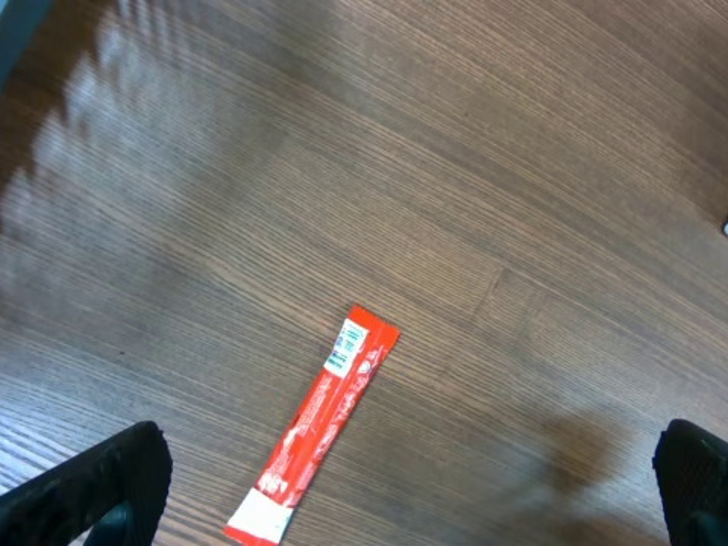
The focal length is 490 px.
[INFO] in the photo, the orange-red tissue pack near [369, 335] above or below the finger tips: Above.
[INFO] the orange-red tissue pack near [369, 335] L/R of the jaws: Left.
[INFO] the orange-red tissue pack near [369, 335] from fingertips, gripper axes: 2.9 cm left, 10.1 cm down, 19.4 cm forward.
